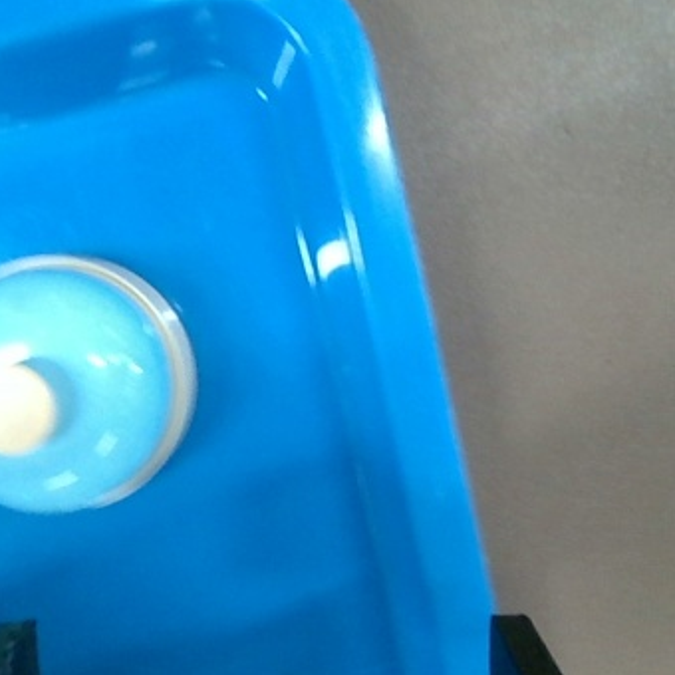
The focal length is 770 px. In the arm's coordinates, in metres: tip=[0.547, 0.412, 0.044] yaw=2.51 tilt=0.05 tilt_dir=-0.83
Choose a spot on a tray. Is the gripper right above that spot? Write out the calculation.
Tray: pixel (263, 626)
Where the gripper would land: (281, 551)
Offset right in the picture ≈ -0.006 m
Offset up in the picture ≈ -0.022 m
Picture right, in the arm's axes = (cos(yaw), sin(yaw)) = (cos(2.51), sin(2.51)) = (-0.807, 0.590)
Picture up, in the arm's axes = (-sin(yaw), cos(yaw)) = (-0.590, -0.807)
Move = offset right × picture right + offset up × picture up = -0.006 × (-0.807, 0.590) + (-0.022) × (-0.590, -0.807) = (0.018, 0.014) m
Goal = tip + move = (0.547, 0.412) + (0.018, 0.014) = (0.565, 0.426) m
Length of the move = √(0.018² + 0.014²) = 0.023 m
Lined up (within 0.02 m)? 0.023 ≥ 0.02, so no
